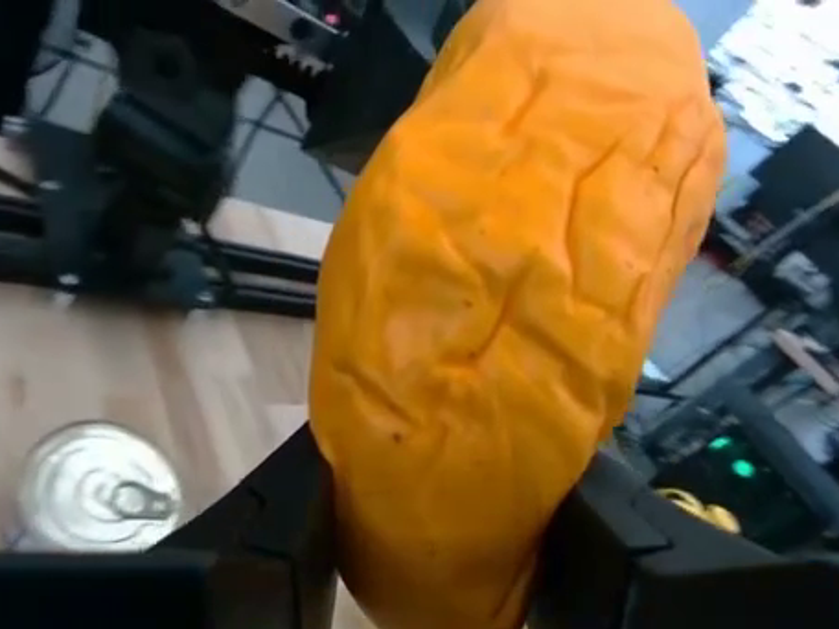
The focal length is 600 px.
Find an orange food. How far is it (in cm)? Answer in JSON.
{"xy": [519, 230], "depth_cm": 7.4}
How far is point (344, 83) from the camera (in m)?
0.186
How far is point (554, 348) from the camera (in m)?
0.073
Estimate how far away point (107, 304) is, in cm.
46.1
